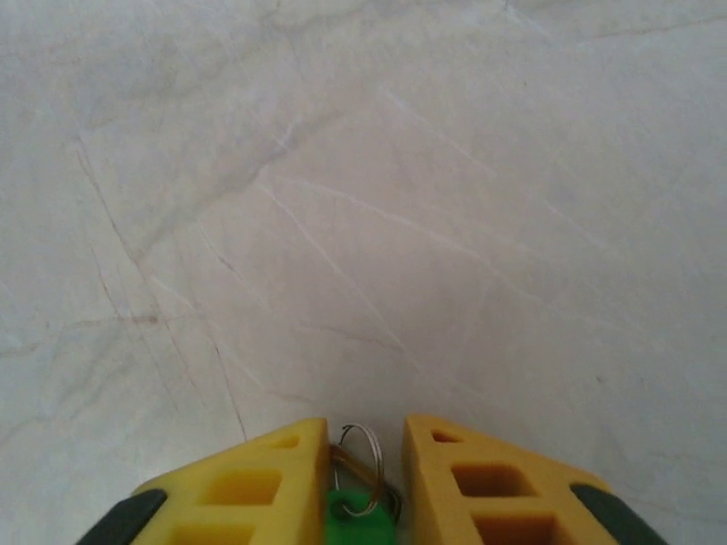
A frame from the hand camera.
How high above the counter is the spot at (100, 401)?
It's 0.0 cm up.
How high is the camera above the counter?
It's 10.0 cm up.
